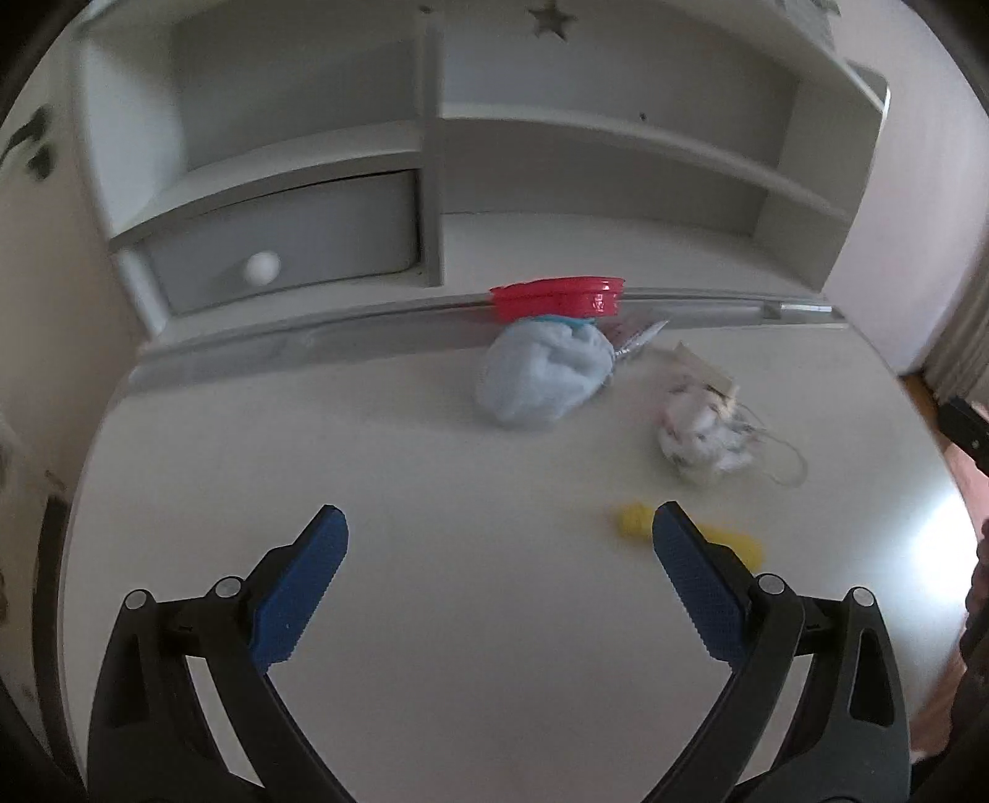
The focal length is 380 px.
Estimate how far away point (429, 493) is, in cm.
16.8
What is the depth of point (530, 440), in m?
0.189
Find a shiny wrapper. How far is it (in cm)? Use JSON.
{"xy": [637, 337], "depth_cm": 23.2}
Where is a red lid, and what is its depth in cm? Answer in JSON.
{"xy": [559, 297], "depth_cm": 19.5}
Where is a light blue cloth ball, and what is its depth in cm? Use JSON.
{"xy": [544, 377], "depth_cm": 17.3}
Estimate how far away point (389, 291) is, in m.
0.265
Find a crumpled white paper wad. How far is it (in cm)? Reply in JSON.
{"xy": [702, 432], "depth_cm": 17.2}
